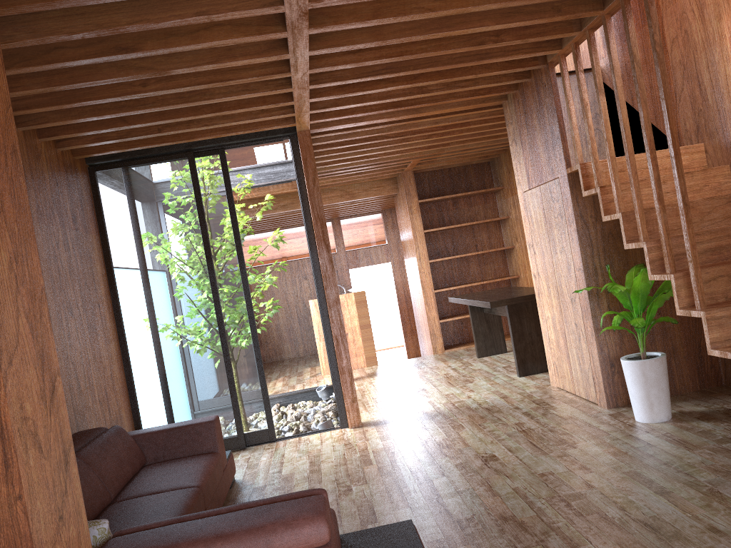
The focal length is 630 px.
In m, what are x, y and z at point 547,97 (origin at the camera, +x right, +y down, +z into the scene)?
(1.14, -1.20, 4.21)

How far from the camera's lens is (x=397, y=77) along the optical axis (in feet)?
13.3

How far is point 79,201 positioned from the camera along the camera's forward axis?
4361mm

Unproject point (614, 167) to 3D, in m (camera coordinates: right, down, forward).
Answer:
(1.36, -0.63, 3.60)

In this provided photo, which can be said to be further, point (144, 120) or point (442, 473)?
point (144, 120)

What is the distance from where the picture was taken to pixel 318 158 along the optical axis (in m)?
6.16

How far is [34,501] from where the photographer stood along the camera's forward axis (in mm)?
1287

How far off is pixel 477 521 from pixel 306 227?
8.96ft

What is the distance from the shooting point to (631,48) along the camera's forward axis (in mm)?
3191

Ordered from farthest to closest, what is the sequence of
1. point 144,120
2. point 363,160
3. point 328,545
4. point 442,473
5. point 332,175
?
point 332,175 → point 363,160 → point 144,120 → point 442,473 → point 328,545

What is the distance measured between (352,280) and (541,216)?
7996mm

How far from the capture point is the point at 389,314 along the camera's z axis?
12.6 metres

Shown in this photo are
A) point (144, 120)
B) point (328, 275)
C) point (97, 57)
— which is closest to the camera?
point (97, 57)

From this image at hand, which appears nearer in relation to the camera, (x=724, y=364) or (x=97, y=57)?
(x=97, y=57)

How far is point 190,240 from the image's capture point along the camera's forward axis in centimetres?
475

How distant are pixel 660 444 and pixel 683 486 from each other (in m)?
0.59

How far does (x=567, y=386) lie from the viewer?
15.6ft

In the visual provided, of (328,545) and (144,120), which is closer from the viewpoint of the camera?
(328,545)

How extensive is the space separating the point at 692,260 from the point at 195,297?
3.35 m

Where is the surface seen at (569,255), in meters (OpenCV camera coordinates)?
(1.32, -0.15, 4.31)

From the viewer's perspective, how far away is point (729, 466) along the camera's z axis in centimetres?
288

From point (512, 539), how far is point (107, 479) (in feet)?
6.14

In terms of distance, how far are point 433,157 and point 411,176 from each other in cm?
77
